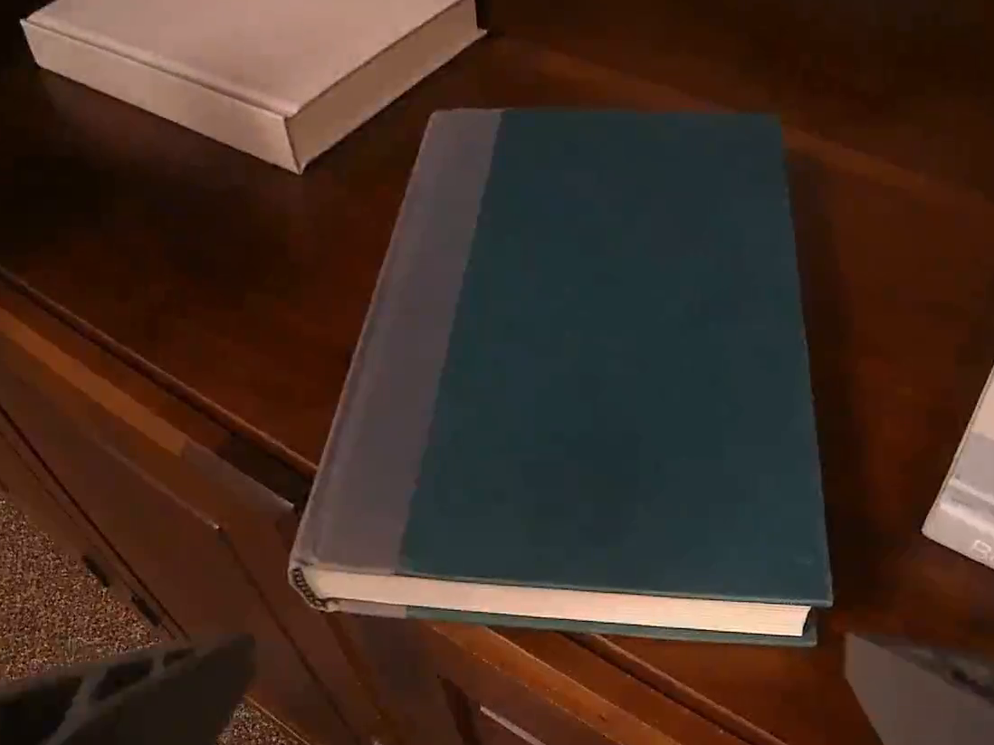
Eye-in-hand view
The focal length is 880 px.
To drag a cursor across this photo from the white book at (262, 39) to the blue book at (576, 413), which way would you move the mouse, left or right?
Right.
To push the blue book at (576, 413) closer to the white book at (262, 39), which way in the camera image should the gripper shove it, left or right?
Left.
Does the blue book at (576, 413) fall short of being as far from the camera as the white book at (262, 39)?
Yes.
